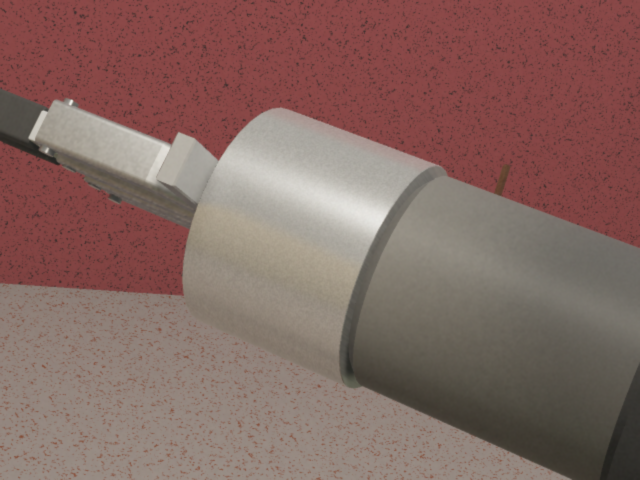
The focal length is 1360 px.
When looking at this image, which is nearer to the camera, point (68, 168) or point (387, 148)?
point (387, 148)

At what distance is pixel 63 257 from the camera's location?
292.4 centimetres

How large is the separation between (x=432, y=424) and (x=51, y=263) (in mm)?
882

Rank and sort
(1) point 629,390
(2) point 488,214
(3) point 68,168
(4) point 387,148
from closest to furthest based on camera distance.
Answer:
(1) point 629,390 < (2) point 488,214 < (4) point 387,148 < (3) point 68,168

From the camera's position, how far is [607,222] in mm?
3295

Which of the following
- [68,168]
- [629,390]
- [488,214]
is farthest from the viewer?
[68,168]

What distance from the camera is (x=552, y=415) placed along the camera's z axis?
333 mm

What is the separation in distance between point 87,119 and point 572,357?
15.2cm

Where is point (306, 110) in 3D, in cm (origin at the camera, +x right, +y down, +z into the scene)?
(-2.9, -27.9, 292.4)

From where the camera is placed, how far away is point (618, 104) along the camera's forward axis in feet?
10.316

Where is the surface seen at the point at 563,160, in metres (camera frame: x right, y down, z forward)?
(0.569, -0.186, 3.174)

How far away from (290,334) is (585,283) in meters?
0.080

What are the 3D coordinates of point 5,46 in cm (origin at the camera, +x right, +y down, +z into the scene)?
(-61.9, -38.1, 267.3)

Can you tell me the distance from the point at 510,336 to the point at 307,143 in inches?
3.09

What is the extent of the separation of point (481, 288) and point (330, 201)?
46mm

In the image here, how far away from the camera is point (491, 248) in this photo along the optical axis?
0.343m

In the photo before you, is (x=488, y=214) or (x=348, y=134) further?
(x=348, y=134)

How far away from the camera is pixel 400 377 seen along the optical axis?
352 millimetres

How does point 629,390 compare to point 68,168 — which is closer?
point 629,390

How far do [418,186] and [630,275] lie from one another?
0.204 ft

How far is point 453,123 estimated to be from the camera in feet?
9.984

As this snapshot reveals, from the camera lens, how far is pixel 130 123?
2.823 m

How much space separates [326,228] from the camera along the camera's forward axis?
35.2 cm
